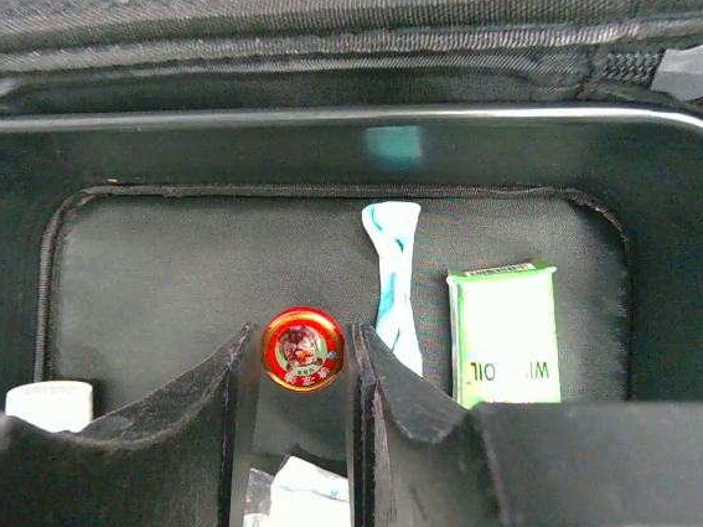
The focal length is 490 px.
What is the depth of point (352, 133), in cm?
12.9
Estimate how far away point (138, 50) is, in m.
0.11
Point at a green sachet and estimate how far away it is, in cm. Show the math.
Position in the image: (505, 358)
Edge pixels: (452, 338), (554, 332)
Apparent span = sqrt((554 - 452)^2 + (338 - 332)^2) = 102 px
True span ≈ 3.2 cm
Distance = focal length * true span / apparent span = 490 * 3.2 / 102 = 15.4 cm
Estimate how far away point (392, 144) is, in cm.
13.7
